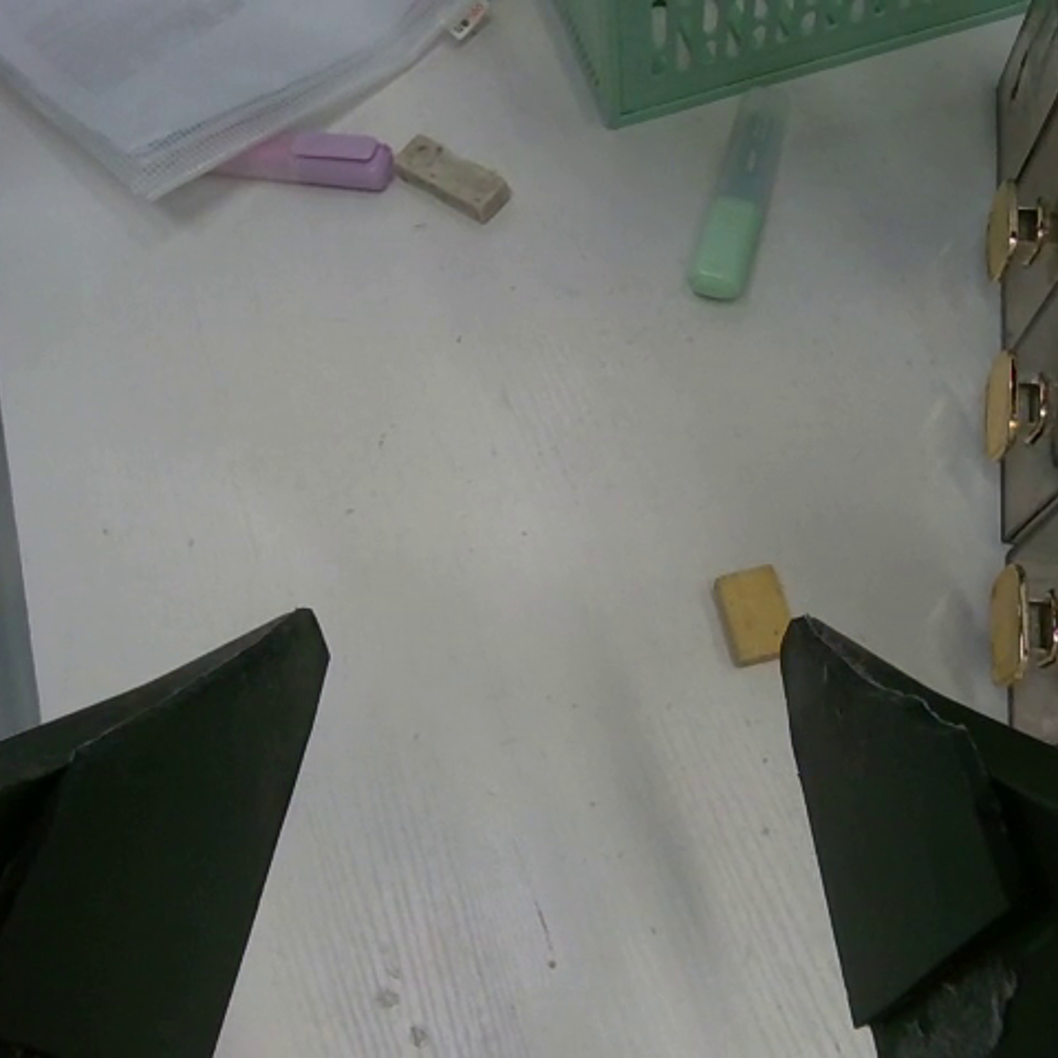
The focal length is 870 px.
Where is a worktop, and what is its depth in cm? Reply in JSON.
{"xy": [433, 441], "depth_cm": 35.7}
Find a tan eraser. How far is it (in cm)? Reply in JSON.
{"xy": [754, 613], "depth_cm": 30.8}
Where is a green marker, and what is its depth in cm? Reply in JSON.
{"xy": [737, 203], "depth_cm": 37.2}
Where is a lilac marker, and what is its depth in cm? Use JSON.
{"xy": [311, 159], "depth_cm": 39.9}
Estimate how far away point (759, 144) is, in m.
0.385
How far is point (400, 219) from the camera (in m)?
0.402
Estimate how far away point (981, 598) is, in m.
0.317
